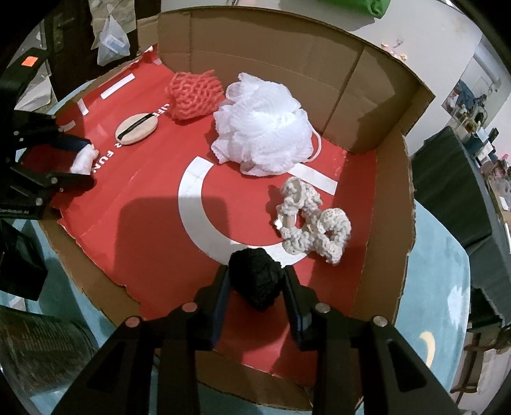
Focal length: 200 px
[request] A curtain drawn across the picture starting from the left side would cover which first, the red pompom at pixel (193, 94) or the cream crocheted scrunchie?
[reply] The red pompom
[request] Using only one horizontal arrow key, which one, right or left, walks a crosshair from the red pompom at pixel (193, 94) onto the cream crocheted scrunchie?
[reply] Right
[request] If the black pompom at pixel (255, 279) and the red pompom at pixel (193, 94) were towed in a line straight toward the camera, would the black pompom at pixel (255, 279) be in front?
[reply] Yes
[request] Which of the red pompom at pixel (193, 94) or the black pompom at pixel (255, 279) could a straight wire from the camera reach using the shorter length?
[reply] The black pompom
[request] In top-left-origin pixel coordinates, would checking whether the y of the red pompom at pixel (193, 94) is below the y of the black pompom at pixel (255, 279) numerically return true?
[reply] Yes
